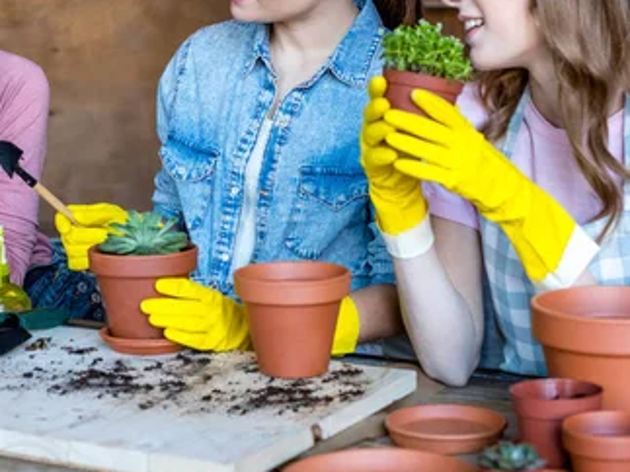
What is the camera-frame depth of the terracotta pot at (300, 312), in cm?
153.2
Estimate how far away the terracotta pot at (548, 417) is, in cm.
125.0
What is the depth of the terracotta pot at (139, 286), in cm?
167.6
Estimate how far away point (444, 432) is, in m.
1.38
